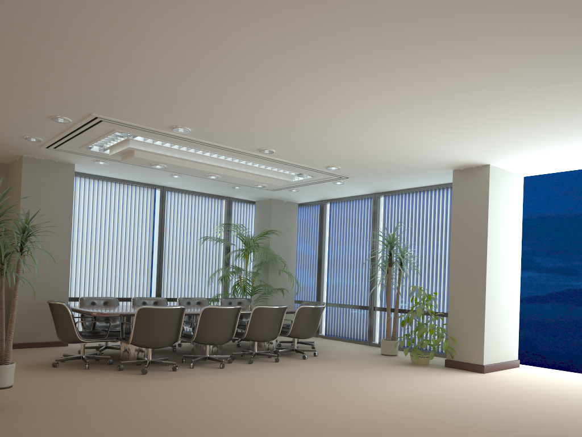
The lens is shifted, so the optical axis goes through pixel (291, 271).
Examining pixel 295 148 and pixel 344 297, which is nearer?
pixel 295 148

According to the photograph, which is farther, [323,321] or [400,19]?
[323,321]

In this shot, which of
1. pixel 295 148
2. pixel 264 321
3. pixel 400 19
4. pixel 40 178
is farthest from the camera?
pixel 40 178

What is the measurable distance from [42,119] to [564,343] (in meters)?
31.2

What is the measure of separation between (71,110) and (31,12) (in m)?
2.18

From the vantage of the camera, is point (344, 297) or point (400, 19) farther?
point (344, 297)

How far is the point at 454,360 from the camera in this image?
762cm

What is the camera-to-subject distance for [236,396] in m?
5.27

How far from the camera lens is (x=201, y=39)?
3.81m

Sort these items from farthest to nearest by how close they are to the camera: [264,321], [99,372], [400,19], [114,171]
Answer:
[114,171]
[264,321]
[99,372]
[400,19]

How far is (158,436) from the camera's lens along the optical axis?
3.85m

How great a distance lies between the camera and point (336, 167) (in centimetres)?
782

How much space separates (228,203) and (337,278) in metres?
2.96

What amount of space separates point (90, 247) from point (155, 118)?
4.40 m

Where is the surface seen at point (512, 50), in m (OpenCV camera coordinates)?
(1.68, -1.67, 3.79)

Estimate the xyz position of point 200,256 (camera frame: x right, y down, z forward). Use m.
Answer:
(-1.95, -0.34, 10.87)

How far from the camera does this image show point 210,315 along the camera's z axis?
6.70m

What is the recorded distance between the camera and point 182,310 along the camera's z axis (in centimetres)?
647

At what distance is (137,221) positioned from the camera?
9.97 metres

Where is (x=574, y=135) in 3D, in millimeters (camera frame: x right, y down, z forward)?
(3280, -1578, 5791)

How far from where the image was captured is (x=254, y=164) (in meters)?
7.95

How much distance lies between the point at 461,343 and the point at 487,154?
277cm

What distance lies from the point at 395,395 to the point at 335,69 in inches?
136
